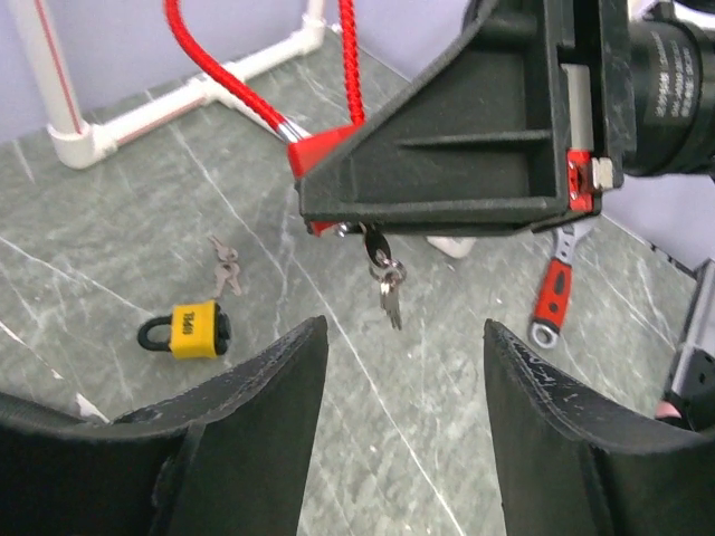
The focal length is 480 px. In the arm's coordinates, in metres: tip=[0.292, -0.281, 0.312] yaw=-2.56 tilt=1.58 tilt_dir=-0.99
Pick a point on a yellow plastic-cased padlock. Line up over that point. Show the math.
Yellow plastic-cased padlock: at (198, 323)
Going straight down, the gripper lands at: (309, 528)
Offset right in the image: about -0.119 m
Offset up in the image: about 0.142 m
Image right, in the arm's axes = (cos(yaw), sin(yaw)) = (cos(-2.56), sin(-2.56)) = (-0.836, -0.549)
Image up, in the arm's axes = (-sin(yaw), cos(yaw)) = (0.549, -0.836)
Move = offset right * image right + offset up * image up = -0.119 * (-0.836, -0.549) + 0.142 * (0.549, -0.836) = (0.177, -0.053) m
Target = tip + move = (0.292, -0.281) + (0.177, -0.053) = (0.469, -0.334) m
Distance to move = sqrt(0.177^2 + (-0.053)^2) = 0.185 m
Lined up already (within 0.02 m)? 0.185 >= 0.02, so no
